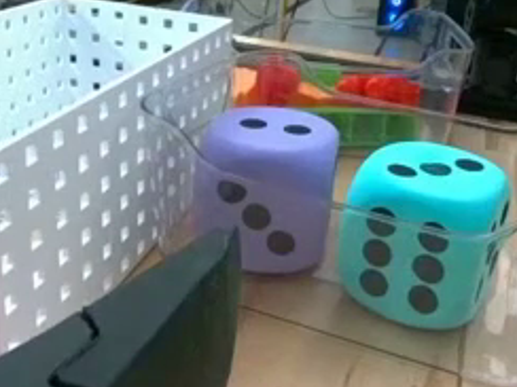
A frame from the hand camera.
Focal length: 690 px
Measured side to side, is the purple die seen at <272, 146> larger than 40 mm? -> Yes
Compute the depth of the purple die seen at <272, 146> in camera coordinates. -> The depth is 392 mm.
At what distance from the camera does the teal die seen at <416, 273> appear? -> The teal die seen at <416, 273> sits about 366 mm away.
